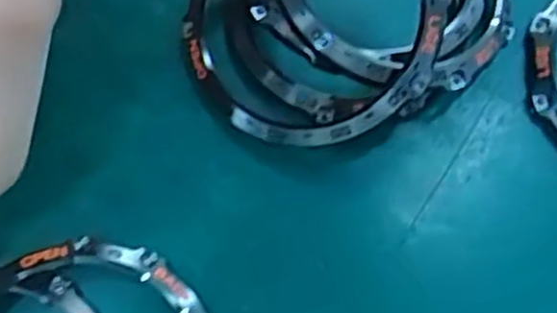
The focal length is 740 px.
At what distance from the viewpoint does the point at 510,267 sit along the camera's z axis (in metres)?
0.190

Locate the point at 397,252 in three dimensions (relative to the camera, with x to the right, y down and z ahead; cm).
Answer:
(3.4, 2.8, 21.8)

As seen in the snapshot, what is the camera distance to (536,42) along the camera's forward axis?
148 mm

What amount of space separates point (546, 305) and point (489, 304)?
21mm

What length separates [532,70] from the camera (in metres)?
0.148

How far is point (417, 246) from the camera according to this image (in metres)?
0.213

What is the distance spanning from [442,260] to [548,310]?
0.033m

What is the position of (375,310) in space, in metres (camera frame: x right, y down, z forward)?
(0.030, 0.048, 0.230)

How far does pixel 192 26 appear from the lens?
0.143 meters

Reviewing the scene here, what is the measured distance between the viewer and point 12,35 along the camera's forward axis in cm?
10.2

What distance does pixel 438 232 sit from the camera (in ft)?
0.670

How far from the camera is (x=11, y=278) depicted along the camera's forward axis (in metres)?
0.125

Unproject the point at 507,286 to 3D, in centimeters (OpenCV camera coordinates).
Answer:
(5.9, 3.4, 19.4)

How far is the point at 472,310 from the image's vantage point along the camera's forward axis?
20.8 cm
